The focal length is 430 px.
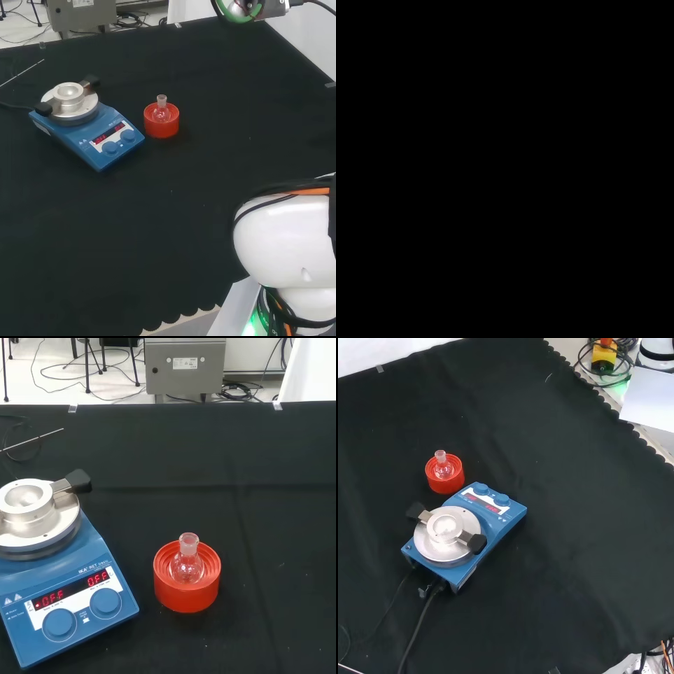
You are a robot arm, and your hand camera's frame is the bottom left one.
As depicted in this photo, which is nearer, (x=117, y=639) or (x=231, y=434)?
(x=117, y=639)

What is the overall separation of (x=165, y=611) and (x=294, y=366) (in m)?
1.64

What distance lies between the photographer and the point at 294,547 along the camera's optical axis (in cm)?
68.6

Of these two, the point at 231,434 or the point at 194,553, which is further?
the point at 231,434

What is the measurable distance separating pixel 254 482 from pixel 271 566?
0.695 feet

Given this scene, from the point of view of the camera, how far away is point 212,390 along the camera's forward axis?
2344mm

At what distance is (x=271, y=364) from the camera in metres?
2.78

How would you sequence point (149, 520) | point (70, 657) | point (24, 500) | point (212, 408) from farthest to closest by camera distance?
point (212, 408), point (149, 520), point (24, 500), point (70, 657)

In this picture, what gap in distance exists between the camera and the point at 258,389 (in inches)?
108.58

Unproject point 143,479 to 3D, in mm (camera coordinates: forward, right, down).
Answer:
(819, -48, -51)

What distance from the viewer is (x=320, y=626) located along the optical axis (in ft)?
1.89

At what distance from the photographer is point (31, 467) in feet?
2.78

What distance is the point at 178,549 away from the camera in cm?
61.8

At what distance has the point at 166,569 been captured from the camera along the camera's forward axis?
0.60m

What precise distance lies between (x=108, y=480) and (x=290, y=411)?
1.611 feet

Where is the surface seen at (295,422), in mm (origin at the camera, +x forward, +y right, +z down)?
(989, 292, -193)

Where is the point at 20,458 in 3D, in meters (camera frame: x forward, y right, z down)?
(0.870, -0.298, -0.096)

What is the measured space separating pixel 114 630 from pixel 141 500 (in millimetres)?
271

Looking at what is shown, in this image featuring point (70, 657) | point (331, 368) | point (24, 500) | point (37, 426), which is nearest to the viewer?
point (70, 657)

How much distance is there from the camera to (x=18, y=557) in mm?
575

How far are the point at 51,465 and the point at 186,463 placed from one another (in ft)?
0.88

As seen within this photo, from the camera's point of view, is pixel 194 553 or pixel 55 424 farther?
pixel 55 424

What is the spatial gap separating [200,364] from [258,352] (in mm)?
670
